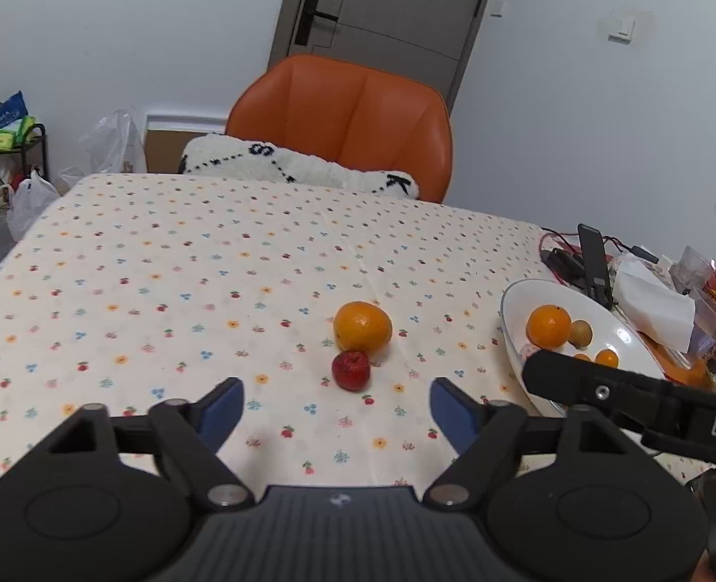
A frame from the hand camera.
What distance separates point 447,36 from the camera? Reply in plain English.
The distance from the camera to point 447,36 is 141.6 centimeters.
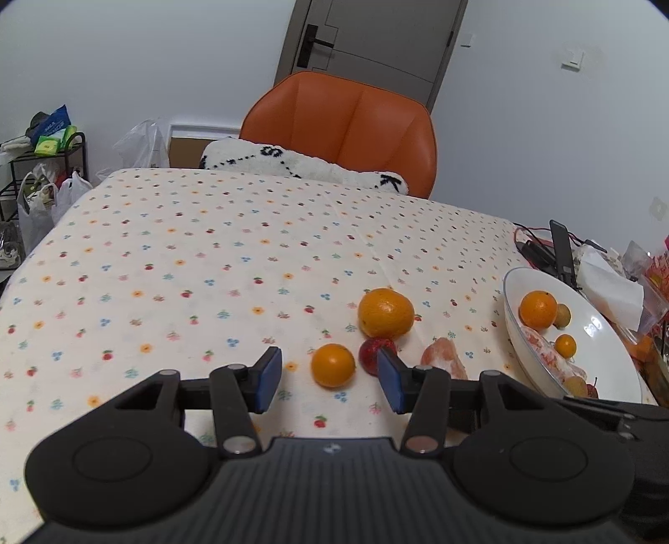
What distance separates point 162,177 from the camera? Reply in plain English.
The distance from the camera to point 162,177 is 33.3 centimeters.
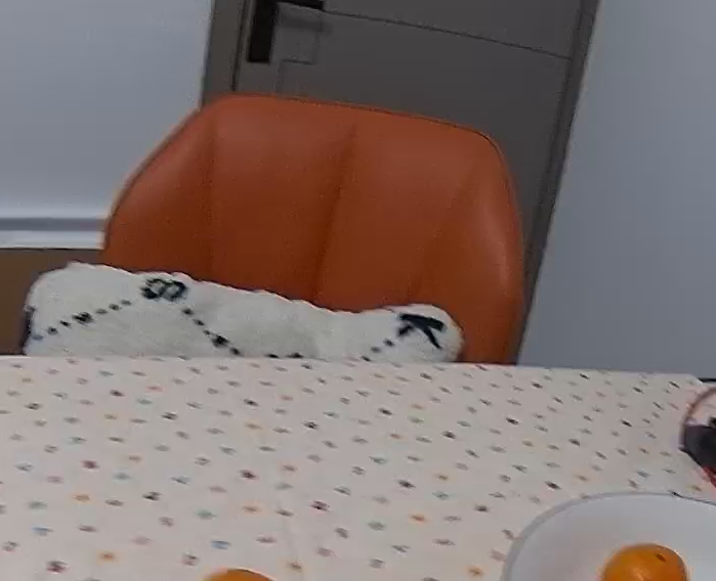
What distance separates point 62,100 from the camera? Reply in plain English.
The distance from the camera to point 62,100 is 155.5 centimeters.
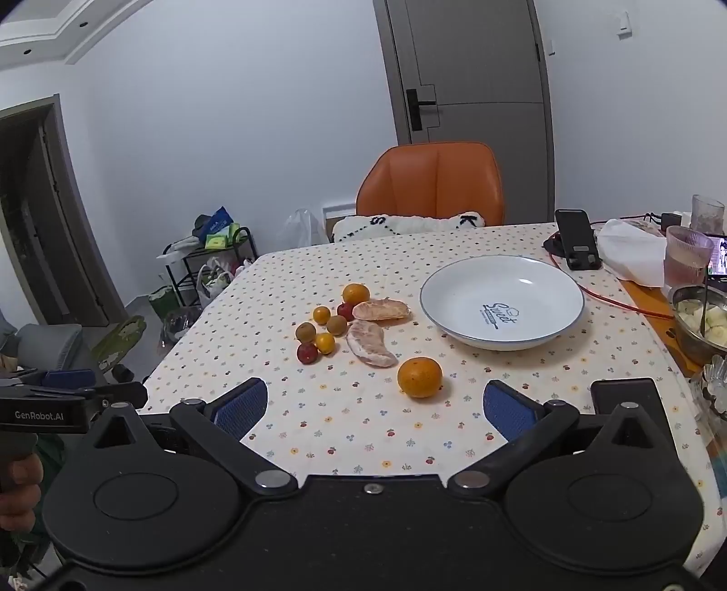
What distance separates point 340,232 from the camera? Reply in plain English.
The distance from the camera to point 340,232 is 103.1 centimeters.
